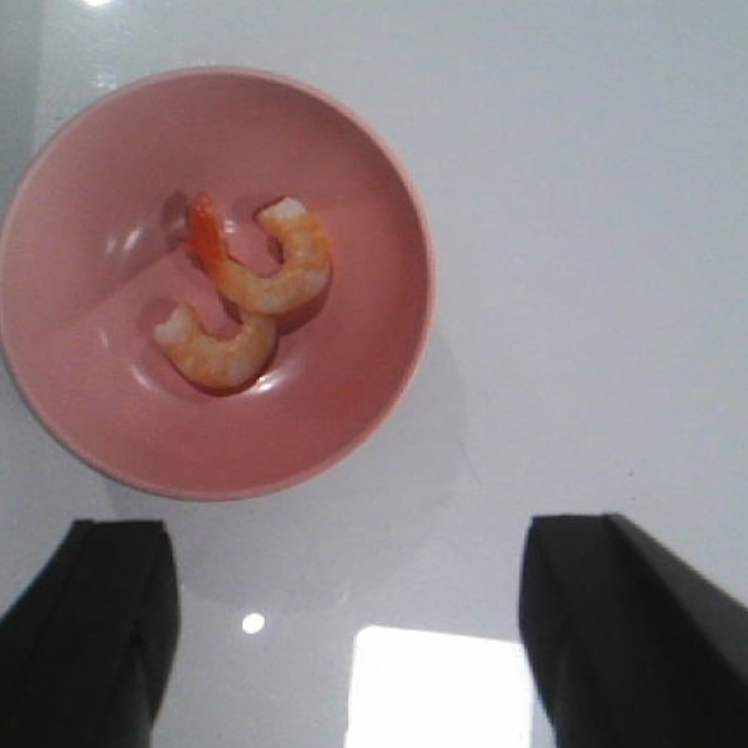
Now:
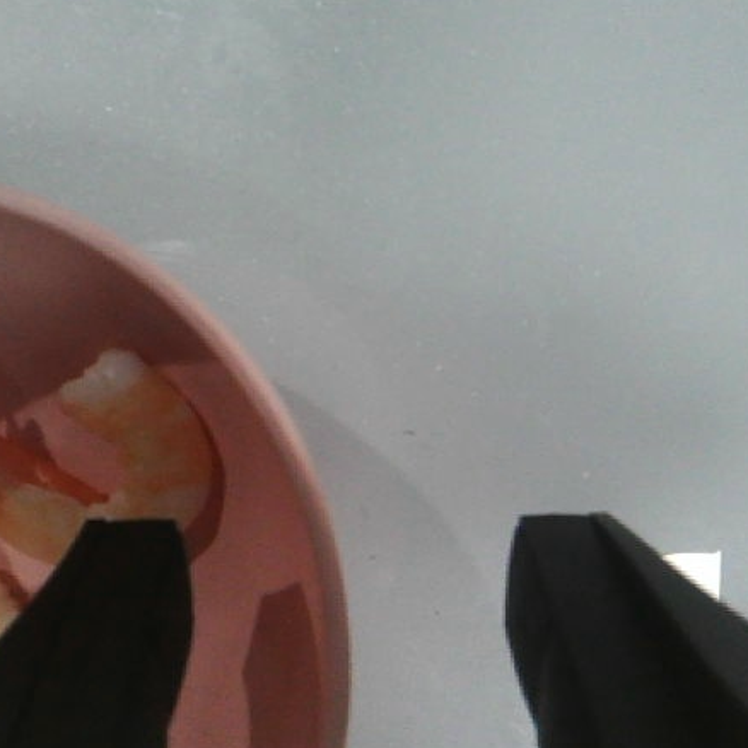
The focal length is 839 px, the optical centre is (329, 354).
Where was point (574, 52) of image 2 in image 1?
[530, 99]
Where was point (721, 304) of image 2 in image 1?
[589, 230]
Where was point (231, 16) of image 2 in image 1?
[361, 48]
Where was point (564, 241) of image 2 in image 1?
[517, 188]
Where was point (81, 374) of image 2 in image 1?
[270, 205]
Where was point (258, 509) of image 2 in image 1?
[361, 282]
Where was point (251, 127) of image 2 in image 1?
[365, 104]
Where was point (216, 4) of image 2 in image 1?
[353, 40]
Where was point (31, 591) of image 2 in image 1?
[217, 323]
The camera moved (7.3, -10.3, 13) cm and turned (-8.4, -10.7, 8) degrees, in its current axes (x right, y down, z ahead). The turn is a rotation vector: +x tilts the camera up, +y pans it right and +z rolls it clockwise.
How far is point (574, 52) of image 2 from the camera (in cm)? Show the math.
Same point in image 1: (530, 99)
Lens distortion: small
Corrected for the turn = (530, 99) rotated by (8.4, 10.7, -8) degrees = (671, -106)
Shift in y = -106 - 52 = -158 px
Pixels from centre = -106 - 354 = -460 px
Depth = (focal length · move down - pixels from centre · move ahead) / shift = (839 · (-10.3) - (-460) · 13) / (-158) = (-8641.7 - (-5980)) / (-158) = -2661.7 / (-158) = 16.8 cm
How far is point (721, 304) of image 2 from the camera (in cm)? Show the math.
Same point in image 1: (589, 230)
Lens distortion: small
Corrected for the turn = (589, 230) rotated by (8.4, 10.7, -8) degrees = (755, 33)
Shift in y = 33 - 304 = -271 px
Pixels from centre = 33 - 354 = -321 px
Depth = (focal length · move down - pixels from centre · move ahead) / shift = (839 · (-10.3) - (-321) · 13) / (-271) = (-8641.7 - (-4173)) / (-271) = -4468.7 / (-271) = 16.5 cm
